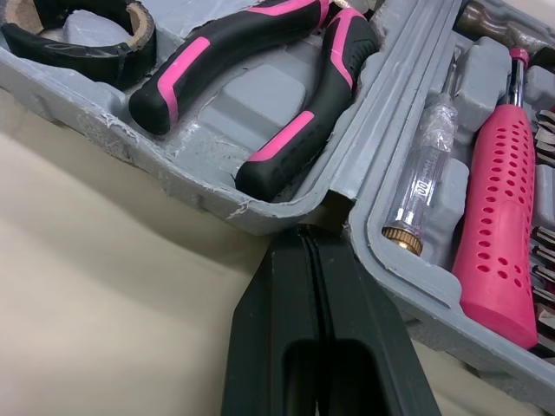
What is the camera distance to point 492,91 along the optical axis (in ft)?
0.471

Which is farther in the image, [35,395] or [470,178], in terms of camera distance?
[470,178]

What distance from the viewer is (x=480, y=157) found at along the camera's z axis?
4.88 inches

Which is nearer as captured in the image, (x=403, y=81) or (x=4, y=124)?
(x=4, y=124)

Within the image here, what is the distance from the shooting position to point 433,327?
0.085 metres

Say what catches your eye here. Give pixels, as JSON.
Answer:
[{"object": "black tape roll", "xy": [79, 39]}]

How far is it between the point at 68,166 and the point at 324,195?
2.92 inches

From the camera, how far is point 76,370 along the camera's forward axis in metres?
0.076

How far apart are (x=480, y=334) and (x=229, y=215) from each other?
6.8 cm

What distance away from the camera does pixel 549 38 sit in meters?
0.185

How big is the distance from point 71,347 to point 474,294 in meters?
0.101

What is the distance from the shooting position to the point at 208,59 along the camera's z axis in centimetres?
10.5

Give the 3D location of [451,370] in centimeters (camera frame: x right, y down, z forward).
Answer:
(5.0, 4.5, 9.7)

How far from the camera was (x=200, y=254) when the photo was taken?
9.5cm

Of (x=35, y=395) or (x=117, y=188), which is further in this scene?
(x=117, y=188)

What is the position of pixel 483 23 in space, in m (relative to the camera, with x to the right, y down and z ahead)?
(0.111, -0.102, 0.180)

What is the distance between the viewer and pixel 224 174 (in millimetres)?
103

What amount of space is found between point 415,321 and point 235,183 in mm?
60
